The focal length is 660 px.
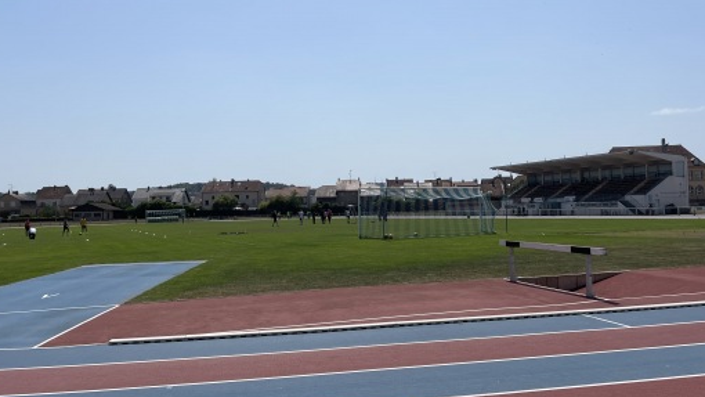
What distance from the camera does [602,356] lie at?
8.84 meters

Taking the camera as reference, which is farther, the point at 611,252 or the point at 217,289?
the point at 611,252

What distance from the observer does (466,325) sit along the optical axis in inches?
438

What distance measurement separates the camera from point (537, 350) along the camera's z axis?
30.4 feet

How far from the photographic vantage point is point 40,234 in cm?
5934

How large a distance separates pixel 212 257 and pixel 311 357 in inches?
698

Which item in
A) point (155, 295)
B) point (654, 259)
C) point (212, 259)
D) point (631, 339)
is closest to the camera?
point (631, 339)

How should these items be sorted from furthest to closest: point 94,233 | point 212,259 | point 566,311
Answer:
point 94,233 → point 212,259 → point 566,311

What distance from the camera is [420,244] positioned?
31.5 metres

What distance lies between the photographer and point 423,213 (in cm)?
5277

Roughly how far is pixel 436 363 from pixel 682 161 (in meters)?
79.1

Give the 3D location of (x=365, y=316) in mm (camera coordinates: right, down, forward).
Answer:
(244, 2165, 12080)

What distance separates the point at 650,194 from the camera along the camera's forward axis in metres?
74.6

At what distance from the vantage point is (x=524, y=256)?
22185 millimetres

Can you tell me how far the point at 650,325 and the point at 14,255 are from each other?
1167 inches

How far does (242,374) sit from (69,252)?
2702 centimetres

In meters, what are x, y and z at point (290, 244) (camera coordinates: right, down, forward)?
(-3.12, 2.32, 33.43)

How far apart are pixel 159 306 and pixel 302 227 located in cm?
4434

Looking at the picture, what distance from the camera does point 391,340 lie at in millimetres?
10144

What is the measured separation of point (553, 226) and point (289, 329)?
1638 inches

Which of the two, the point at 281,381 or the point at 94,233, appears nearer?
the point at 281,381

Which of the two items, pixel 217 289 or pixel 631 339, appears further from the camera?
pixel 217 289

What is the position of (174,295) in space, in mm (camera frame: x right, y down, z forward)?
(-4178, 2280, 15598)
